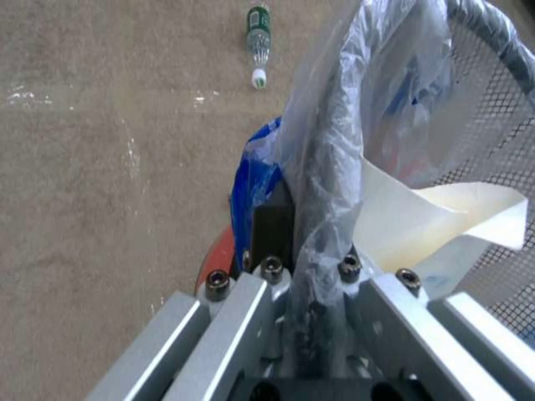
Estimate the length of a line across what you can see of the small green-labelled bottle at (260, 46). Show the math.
Real span ≈ 5.4 cm
Edges: (247, 46), (270, 46)
Span in the image = 270 - 247 = 23 px
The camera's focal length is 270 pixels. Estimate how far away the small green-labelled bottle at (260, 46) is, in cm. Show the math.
Depth = focal length * real span / span in the image = 270 * 5.4 / 23 = 63.4 cm
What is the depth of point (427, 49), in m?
0.133
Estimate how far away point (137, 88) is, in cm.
52.5
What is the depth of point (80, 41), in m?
0.509
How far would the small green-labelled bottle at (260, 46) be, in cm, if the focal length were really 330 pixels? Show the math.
Depth = focal length * real span / span in the image = 330 * 5.4 / 23 = 77.5 cm
